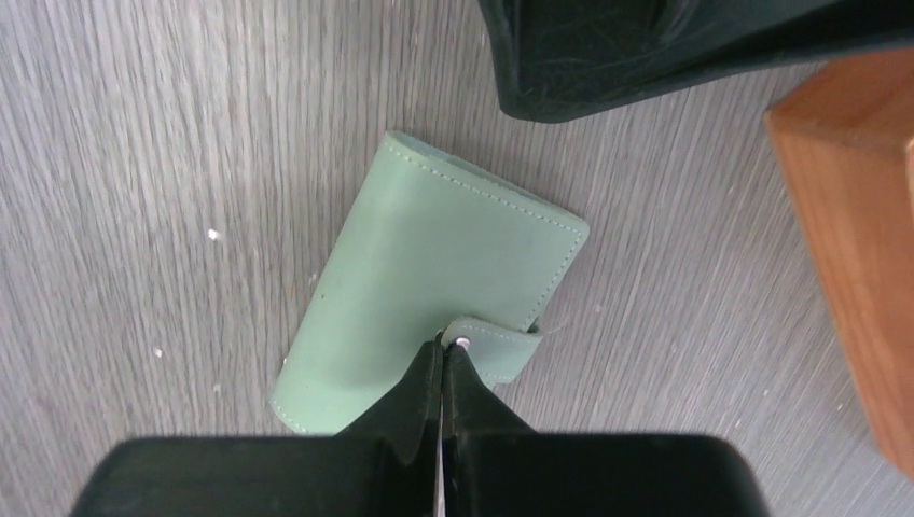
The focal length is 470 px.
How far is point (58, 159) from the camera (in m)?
0.13
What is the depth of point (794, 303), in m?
0.21
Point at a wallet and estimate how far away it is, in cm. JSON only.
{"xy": [455, 248], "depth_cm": 13.9}
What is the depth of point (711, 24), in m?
0.06
